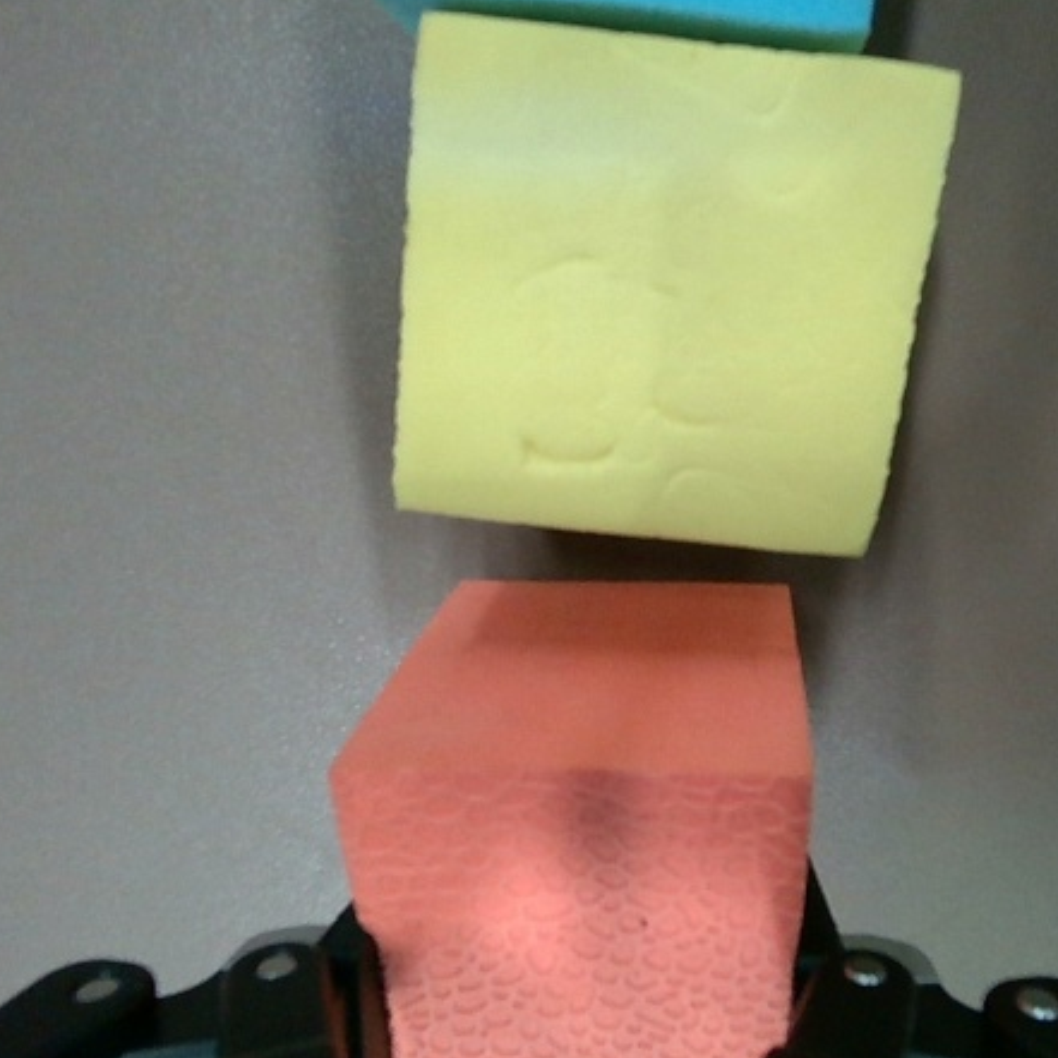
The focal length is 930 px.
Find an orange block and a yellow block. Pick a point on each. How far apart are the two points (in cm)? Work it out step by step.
Orange block: at (574, 778), depth: about 11.0 cm
Yellow block: at (670, 236), depth: about 10.9 cm
Difference across the image: about 6.5 cm
Depth difference = 11.0 - 10.9 = 0.1 cm
Total distance = sqrt(difference across the image^2 + depth difference^2) = sqrt(6.5^2 + 0.1^2) = 6.5 cm
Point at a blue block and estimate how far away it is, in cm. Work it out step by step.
Position in the image: (792, 10)
Edge pixels: (394, 13), (869, 13)
Span in the image = 869 - 394 = 475 px
True span: about 5.7 cm
Depth = focal length * true span / span in the image = 930 * 5.7 / 475 = 11.2 cm
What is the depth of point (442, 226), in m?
0.109
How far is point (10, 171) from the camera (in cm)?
15.6
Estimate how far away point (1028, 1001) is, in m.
0.106
